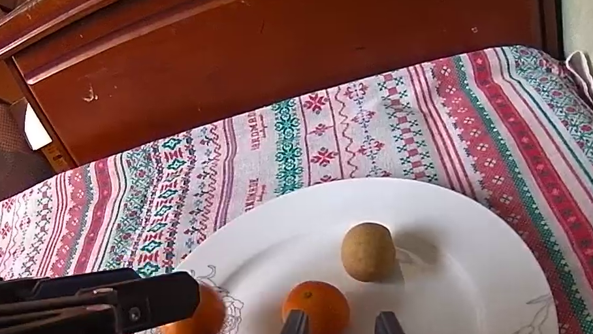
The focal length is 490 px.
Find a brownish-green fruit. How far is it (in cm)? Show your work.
Pixel: (369, 257)
Edges: (368, 222), (368, 282)
Size in the image = 282 − 222 = 60 px
Physical size ≈ 2.8 cm
Distance = focal length × physical size / size in the image = 490 × 2.8 / 60 = 22.9 cm
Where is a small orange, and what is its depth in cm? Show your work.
Pixel: (322, 300)
Edges: (292, 289), (342, 331)
Size in the image = √((342 − 292)² + (331 − 289)²) = 65 px
Physical size ≈ 2.9 cm
Distance = focal length × physical size / size in the image = 490 × 2.9 / 65 = 21.9 cm
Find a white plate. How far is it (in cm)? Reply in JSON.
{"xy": [471, 286], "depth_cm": 21.6}
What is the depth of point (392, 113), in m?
0.336
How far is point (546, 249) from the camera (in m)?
0.221
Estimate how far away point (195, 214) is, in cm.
31.5
